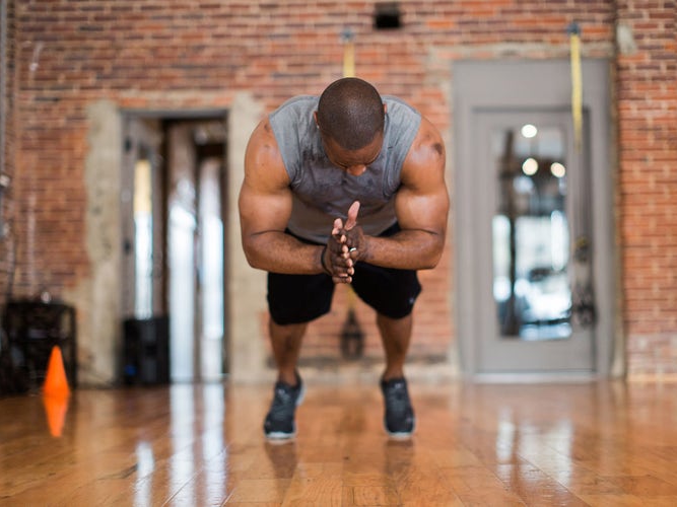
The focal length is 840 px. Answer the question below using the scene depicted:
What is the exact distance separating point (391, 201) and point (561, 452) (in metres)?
0.87

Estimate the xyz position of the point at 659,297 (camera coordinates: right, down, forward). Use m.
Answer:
(2.18, 0.30, 5.71)

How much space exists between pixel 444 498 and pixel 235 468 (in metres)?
0.64

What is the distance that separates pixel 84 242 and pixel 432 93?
2.66 meters

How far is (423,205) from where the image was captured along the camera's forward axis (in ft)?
7.69

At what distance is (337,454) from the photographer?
237cm

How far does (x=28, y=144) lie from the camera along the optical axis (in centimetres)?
594

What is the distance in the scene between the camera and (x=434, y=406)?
12.7 ft

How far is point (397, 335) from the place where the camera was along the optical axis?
9.20ft

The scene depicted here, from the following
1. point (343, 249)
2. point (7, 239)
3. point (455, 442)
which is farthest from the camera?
point (7, 239)

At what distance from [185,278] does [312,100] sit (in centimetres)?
769

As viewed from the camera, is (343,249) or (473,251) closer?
(343,249)

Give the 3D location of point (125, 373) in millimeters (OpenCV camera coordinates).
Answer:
(-1458, 823, 5777)

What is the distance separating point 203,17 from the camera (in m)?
5.95

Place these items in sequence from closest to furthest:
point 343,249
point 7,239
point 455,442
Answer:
1. point 343,249
2. point 455,442
3. point 7,239

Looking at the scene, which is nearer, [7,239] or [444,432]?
[444,432]

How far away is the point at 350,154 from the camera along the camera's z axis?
2.12 m

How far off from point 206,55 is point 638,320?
3516mm

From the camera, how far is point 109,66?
596 cm

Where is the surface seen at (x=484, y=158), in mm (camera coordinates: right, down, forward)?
(1052, -683, 6052)

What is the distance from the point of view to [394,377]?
283cm

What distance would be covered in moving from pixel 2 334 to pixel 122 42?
2173 mm

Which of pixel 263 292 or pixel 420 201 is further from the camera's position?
pixel 263 292
